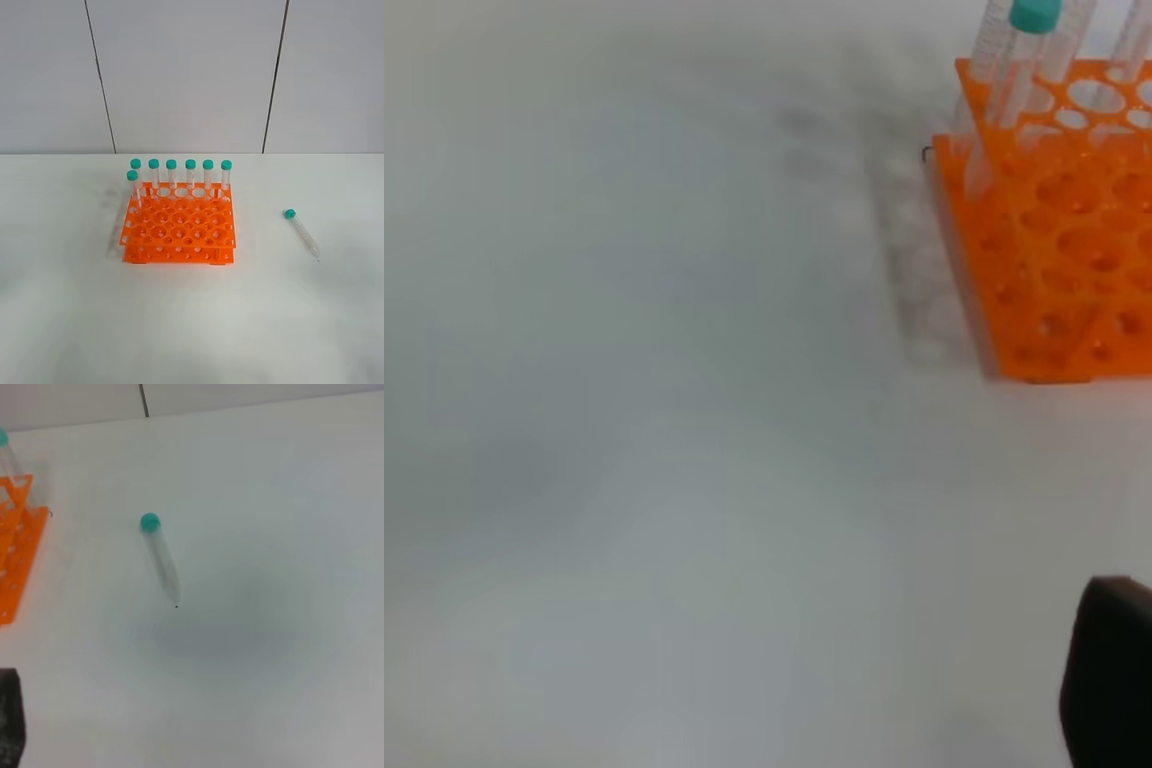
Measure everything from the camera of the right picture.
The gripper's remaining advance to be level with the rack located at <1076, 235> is 37.0 cm.
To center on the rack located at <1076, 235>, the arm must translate right.
